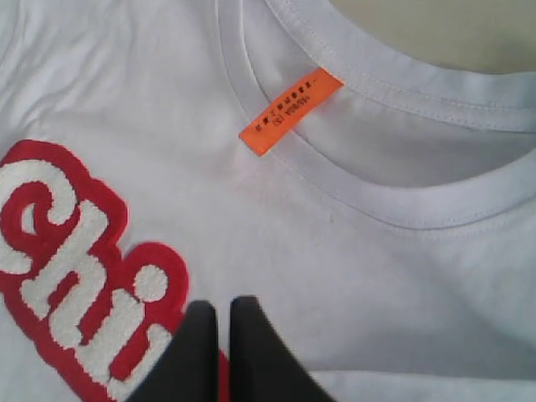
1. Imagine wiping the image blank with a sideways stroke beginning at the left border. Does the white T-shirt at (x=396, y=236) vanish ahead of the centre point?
No
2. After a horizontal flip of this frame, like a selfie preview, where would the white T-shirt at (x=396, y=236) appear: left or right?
Left
